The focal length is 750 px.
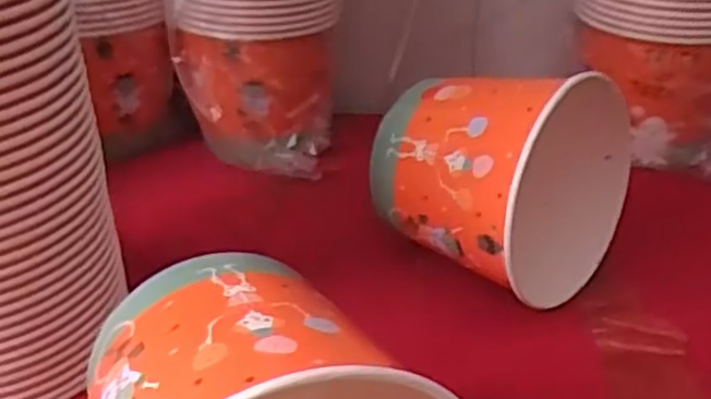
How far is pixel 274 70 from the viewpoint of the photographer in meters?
0.701

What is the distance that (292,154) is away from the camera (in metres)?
0.719

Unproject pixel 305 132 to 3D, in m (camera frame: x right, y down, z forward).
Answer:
(-0.048, -0.065, 0.733)

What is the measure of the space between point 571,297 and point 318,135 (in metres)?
0.317

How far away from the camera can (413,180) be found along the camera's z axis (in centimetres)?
54.0

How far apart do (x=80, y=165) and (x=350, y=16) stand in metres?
0.405

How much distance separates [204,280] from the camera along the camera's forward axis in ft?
1.141

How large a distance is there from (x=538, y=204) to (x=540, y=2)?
430 mm

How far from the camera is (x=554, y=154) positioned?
1.633 ft

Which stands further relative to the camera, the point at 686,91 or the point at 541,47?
the point at 541,47

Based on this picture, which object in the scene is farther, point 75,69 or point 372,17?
point 372,17

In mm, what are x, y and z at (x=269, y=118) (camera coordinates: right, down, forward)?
(-83, -79, 733)

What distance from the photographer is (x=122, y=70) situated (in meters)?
0.707

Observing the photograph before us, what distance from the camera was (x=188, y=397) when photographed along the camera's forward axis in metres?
0.268

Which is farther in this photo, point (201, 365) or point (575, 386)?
point (575, 386)

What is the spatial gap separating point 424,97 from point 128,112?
0.324 meters

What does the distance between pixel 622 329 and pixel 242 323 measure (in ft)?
1.057

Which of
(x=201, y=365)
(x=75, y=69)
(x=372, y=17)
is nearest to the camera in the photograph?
(x=201, y=365)

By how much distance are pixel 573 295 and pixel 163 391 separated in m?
0.358

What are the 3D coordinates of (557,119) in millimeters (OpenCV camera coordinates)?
(131, -52, 488)

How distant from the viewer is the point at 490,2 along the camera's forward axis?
0.842 meters

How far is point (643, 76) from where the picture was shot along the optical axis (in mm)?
691

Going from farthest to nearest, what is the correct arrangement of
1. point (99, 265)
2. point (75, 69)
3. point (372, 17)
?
point (372, 17) → point (99, 265) → point (75, 69)
